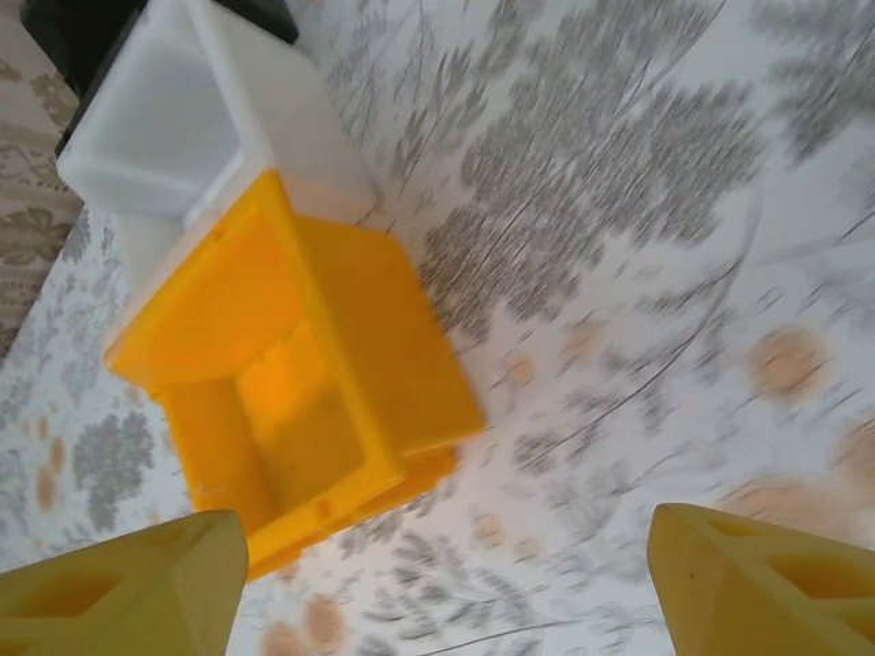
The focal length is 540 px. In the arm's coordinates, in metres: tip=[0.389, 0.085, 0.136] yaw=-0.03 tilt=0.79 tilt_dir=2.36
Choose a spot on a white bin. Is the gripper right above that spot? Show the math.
White bin: at (178, 123)
Where the gripper would land: (644, 442)
Offset right in the picture ≈ -0.226 m
Offset up in the picture ≈ 0.163 m
Picture right, in the arm's axes = (cos(yaw), sin(yaw)) = (cos(-0.03), sin(-0.03)) = (1.000, -0.030)
Picture up, in the arm's axes = (-sin(yaw), cos(yaw)) = (0.030, 1.000)
Move = offset right · picture right + offset up · picture up = -0.226 · (1.000, -0.030) + 0.163 · (0.030, 1.000) = (-0.221, 0.170) m
Target = tip + move = (0.389, 0.085) + (-0.221, 0.170) = (0.168, 0.255) m
Distance to move = √((-0.221)² + 0.170²) = 0.279 m
Lined up (within 0.02 m)? 0.279 ≥ 0.02, so no
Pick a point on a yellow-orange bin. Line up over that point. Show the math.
Yellow-orange bin: at (301, 397)
Where the gripper would land: (644, 442)
Offset right in the picture ≈ -0.174 m
Offset up in the picture ≈ 0.013 m
Picture right, in the arm's axes = (cos(yaw), sin(yaw)) = (cos(-0.03), sin(-0.03)) = (1.000, -0.030)
Picture up, in the arm's axes = (-sin(yaw), cos(yaw)) = (0.030, 1.000)
Move = offset right · picture right + offset up · picture up = -0.174 · (1.000, -0.030) + 0.013 · (0.030, 1.000) = (-0.174, 0.018) m
Target = tip + move = (0.389, 0.085) + (-0.174, 0.018) = (0.215, 0.103) m
Distance to move = √((-0.174)² + 0.018²) = 0.175 m
Lined up before the move (within 0.02 m)? 0.175 ≥ 0.02, so no
